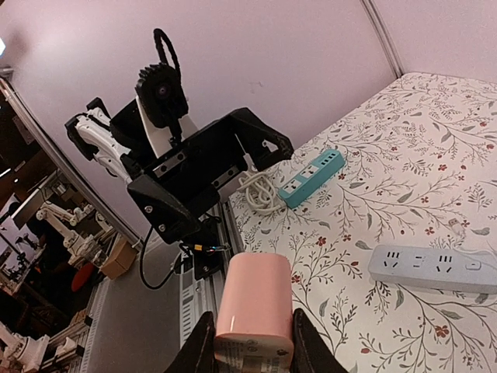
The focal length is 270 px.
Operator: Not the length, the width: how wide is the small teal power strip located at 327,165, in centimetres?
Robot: 5.1
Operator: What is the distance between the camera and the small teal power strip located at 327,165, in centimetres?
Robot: 53.4
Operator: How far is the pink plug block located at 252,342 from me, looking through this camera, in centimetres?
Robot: 7.3
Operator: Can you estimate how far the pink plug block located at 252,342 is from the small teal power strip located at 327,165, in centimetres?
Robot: 49.7
